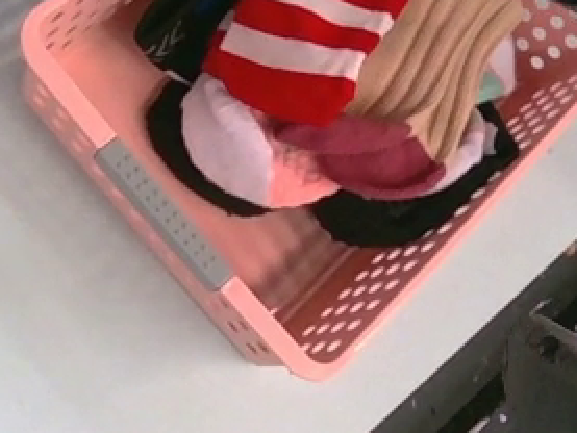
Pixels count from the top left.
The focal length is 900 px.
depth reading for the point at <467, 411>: 0.53 meters
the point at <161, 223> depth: 0.38 meters
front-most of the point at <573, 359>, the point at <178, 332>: the point at <573, 359>
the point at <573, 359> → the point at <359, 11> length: 0.34 meters
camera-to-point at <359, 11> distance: 0.44 meters
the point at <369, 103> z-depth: 0.46 meters
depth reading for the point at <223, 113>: 0.44 meters
